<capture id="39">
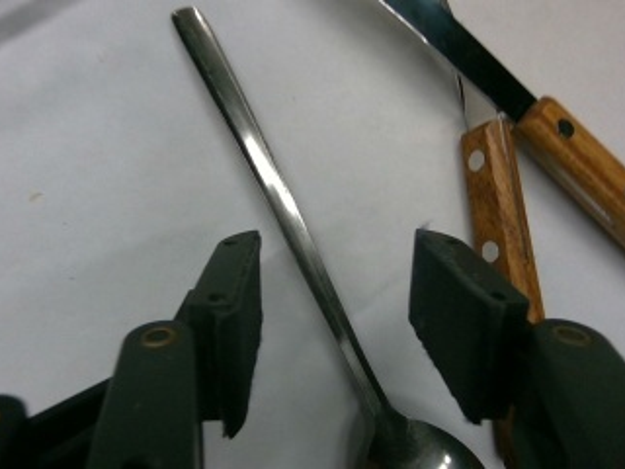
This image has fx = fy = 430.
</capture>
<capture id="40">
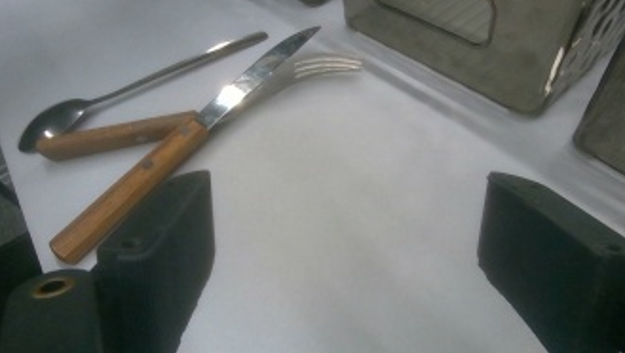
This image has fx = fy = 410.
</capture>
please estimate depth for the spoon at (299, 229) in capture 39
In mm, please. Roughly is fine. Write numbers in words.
one hundred twenty-four millimetres

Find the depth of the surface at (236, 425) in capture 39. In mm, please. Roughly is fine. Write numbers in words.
seventy-three millimetres

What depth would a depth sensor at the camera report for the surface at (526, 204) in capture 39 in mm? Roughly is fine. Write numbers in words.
one hundred thirty-three millimetres

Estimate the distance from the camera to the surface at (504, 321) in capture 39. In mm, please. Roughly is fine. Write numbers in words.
sixty-nine millimetres

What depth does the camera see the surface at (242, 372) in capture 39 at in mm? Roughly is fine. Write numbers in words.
seventy-two millimetres

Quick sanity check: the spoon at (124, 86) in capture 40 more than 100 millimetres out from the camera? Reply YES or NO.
YES

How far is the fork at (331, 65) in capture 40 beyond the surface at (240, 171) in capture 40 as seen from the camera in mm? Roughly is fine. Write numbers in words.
thirty-four millimetres

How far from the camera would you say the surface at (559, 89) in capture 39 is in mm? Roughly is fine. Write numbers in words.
one hundred thirty-nine millimetres

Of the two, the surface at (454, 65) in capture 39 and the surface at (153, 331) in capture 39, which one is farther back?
the surface at (454, 65) in capture 39

